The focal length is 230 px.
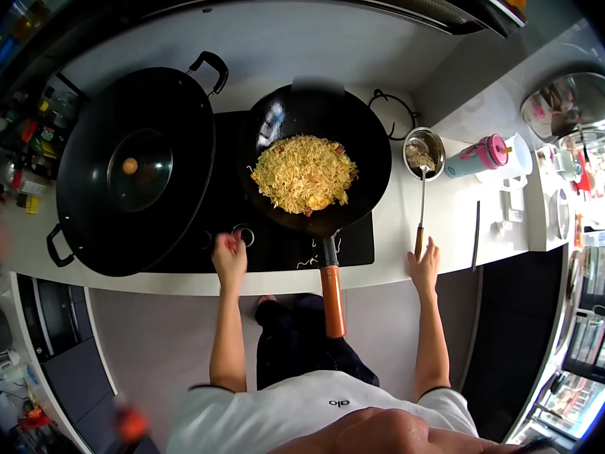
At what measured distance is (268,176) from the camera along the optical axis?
1.460 feet

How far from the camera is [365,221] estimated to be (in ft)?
1.935

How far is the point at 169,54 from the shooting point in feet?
1.143

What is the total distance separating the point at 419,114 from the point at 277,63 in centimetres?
45.2

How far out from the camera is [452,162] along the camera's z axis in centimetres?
57.0

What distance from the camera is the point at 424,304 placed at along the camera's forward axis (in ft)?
1.486

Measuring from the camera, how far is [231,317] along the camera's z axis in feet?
1.369

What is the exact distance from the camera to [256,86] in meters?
0.408

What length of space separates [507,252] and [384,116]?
707 mm

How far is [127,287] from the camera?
1.637 ft

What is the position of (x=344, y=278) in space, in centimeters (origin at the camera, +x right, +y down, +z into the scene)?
(10.8, 13.0, 57.7)

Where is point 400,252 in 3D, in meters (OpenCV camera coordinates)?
(0.264, 0.069, 0.588)

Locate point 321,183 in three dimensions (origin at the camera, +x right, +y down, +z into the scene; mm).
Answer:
(40, -90, 476)

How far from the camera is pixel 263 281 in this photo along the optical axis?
540 mm

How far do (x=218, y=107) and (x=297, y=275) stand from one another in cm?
41.9

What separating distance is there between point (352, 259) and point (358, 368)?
0.303m

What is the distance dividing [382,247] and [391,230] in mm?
51
